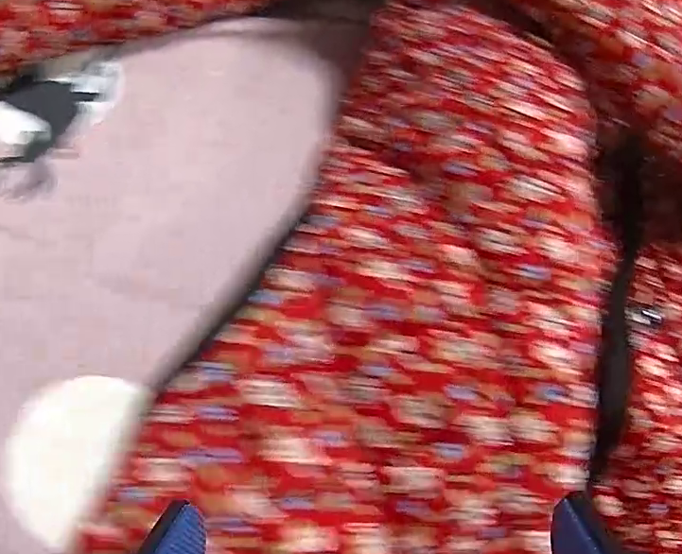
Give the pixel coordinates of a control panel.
There isn't a control panel in this view.
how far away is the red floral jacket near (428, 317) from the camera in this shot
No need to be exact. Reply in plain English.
The camera is separated from the red floral jacket near (428, 317) by 22 centimeters.
